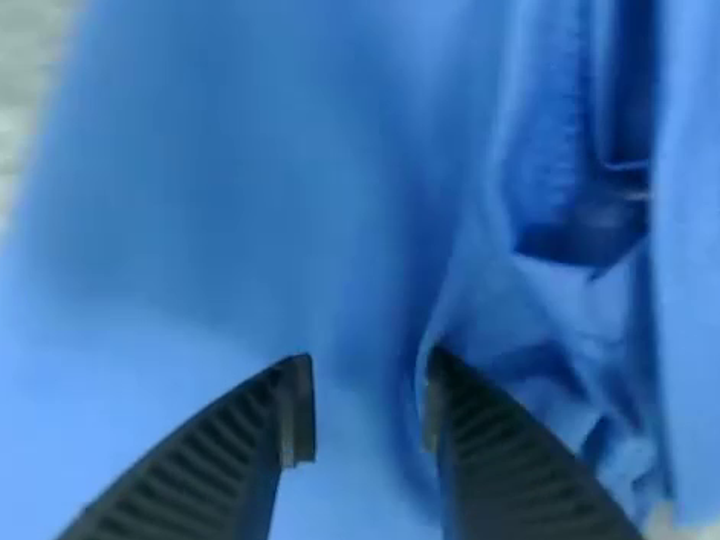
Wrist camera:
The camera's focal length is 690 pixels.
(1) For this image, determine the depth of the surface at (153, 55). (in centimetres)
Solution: 12.2 centimetres.
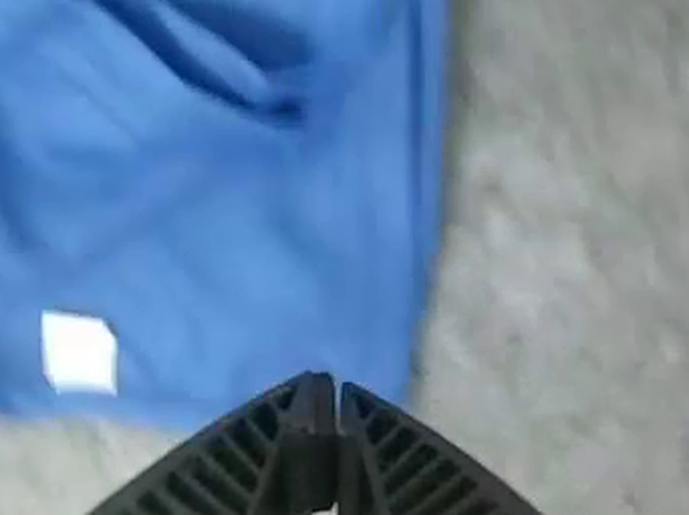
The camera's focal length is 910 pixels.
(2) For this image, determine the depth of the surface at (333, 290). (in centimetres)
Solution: 20.9 centimetres.
